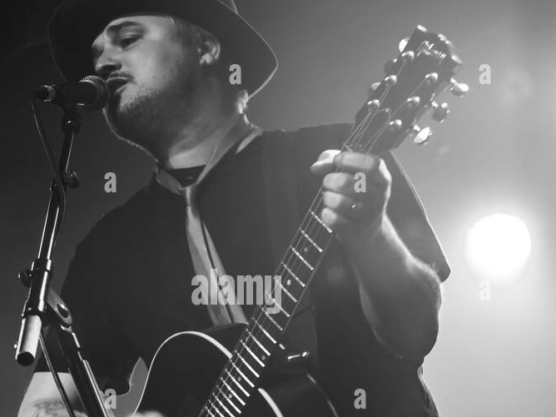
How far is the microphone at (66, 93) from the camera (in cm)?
181.2
